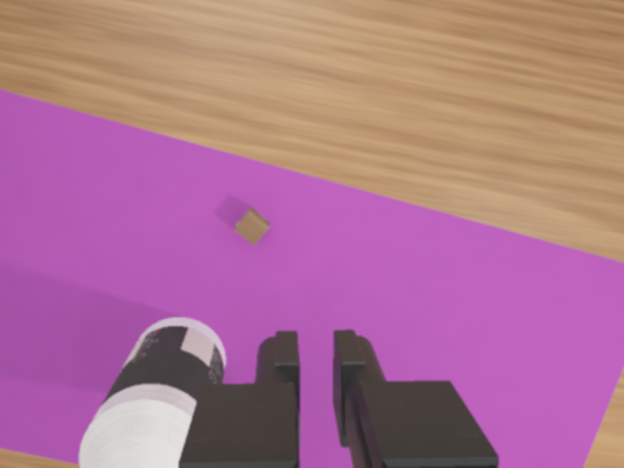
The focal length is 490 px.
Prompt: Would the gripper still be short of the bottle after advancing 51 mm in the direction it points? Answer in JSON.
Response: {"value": true}

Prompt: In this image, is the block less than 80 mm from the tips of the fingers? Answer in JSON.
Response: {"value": false}

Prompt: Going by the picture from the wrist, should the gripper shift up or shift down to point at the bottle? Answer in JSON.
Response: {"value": "down"}

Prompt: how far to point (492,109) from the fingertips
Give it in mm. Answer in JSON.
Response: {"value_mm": 269}

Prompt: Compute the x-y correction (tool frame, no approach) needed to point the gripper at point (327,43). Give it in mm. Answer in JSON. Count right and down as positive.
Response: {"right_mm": 22, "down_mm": -130}

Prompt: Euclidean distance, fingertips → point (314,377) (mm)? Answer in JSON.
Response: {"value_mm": 239}

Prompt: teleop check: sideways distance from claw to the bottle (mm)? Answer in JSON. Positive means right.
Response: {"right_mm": -79}

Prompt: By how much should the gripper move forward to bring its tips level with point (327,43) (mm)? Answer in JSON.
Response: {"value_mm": 209}

